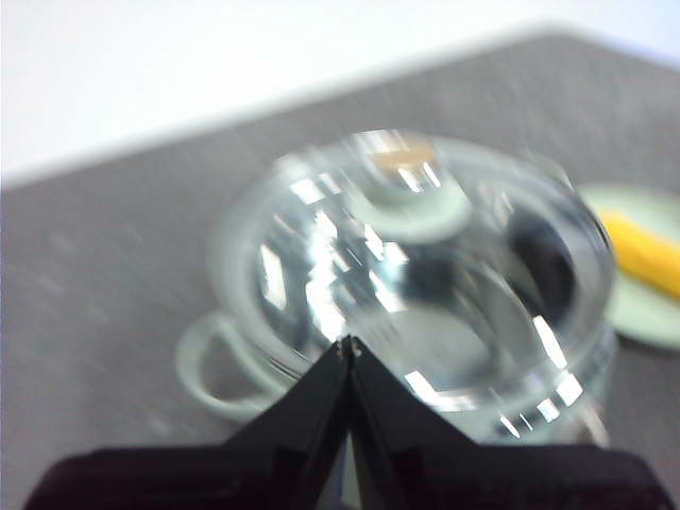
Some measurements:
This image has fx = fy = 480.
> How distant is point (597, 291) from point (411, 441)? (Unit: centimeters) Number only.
24
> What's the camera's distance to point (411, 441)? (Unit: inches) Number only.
3
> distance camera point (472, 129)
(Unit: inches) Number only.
28
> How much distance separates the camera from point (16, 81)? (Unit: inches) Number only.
25
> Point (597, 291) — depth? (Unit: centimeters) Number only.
28
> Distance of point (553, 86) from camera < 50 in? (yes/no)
yes
